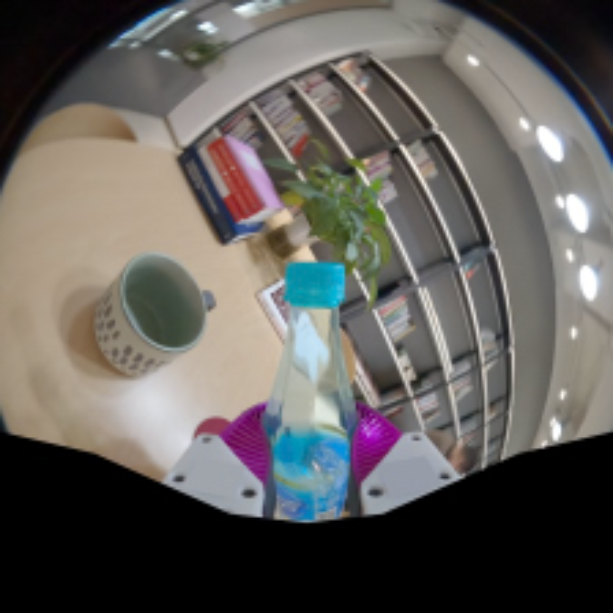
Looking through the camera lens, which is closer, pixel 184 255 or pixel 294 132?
pixel 184 255

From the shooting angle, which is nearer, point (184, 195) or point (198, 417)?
point (198, 417)

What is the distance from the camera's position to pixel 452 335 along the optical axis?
2.136 metres

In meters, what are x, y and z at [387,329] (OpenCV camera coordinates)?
(0.720, 0.217, 2.073)

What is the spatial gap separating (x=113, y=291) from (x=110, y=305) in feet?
0.037

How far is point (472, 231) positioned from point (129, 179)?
7.973ft

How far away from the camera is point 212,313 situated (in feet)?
1.182

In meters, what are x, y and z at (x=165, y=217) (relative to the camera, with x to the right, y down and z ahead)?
(-0.239, -0.148, 0.331)

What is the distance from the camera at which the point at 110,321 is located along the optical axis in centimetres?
14.3

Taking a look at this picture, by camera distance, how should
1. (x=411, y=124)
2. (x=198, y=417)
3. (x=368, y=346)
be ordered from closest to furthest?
(x=198, y=417) → (x=411, y=124) → (x=368, y=346)

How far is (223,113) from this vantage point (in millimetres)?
1510

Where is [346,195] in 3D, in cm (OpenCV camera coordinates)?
(10.9, -31.0, 61.9)

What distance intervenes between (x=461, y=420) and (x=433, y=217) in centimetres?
268.0

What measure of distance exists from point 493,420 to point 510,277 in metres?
2.176

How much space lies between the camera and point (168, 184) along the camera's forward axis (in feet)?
1.173

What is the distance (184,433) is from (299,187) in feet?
1.843

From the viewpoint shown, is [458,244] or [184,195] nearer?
[184,195]

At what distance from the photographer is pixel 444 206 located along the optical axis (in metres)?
1.759

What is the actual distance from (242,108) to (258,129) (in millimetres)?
300

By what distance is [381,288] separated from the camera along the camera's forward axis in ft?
6.985

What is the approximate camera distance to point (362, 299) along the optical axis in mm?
2207

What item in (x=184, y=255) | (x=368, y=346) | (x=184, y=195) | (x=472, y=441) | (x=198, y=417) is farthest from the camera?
(x=472, y=441)

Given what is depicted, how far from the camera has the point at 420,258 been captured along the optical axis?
1.969 meters
